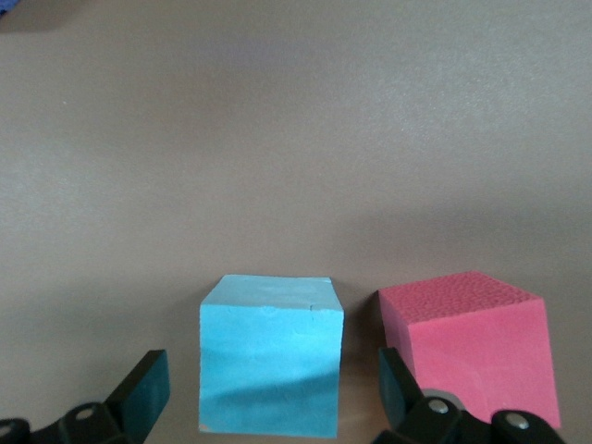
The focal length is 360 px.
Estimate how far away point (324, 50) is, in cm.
20.1
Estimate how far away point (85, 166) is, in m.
0.20
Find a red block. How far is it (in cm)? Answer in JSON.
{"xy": [469, 332], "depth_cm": 15.4}
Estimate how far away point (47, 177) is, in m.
0.21
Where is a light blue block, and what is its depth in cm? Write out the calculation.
Position in the image: (270, 330)
Edge pixels: (200, 353), (340, 358)
Span in pixels = sqrt((340 - 200)**2 + (358 - 353)**2) = 140 px
Real span ~ 6.0 cm
Depth = focal length * real span / span in pixels = 360 * 6.0 / 140 = 15.4 cm
